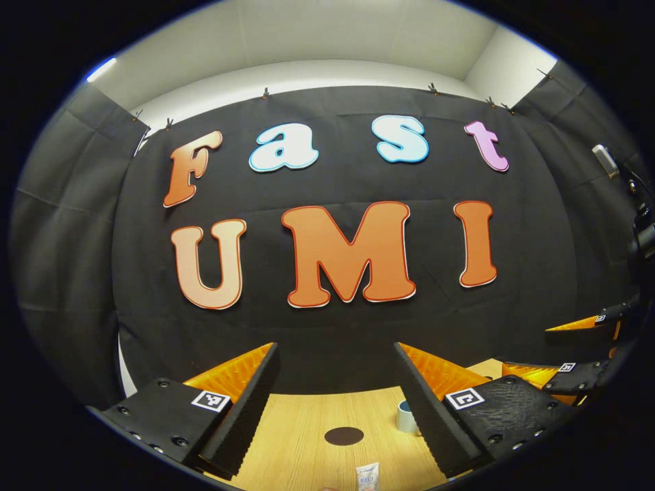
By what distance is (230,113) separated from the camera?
2.792ft

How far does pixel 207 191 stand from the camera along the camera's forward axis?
76.3 centimetres

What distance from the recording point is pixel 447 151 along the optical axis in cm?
74.1

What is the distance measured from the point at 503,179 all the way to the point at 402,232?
0.640m

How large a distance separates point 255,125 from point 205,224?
55.0cm

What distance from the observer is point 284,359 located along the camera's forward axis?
638 millimetres

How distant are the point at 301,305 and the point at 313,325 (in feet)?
0.276

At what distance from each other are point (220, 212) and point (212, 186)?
145mm

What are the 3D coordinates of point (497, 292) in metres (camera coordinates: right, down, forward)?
(0.648, 0.203, 0.634)

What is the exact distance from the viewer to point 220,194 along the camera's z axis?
29.76 inches

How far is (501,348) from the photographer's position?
59.4 cm

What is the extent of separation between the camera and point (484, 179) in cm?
72.1

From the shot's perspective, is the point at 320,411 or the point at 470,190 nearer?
the point at 320,411

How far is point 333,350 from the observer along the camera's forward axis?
63.9 cm

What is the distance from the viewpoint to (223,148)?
2.625ft

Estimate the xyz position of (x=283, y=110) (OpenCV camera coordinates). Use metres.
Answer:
(-0.210, -0.720, 0.826)

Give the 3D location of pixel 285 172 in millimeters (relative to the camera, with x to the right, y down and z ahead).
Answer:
(-155, -303, 752)

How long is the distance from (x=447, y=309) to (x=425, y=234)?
1.009 feet

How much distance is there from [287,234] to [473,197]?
0.730 m
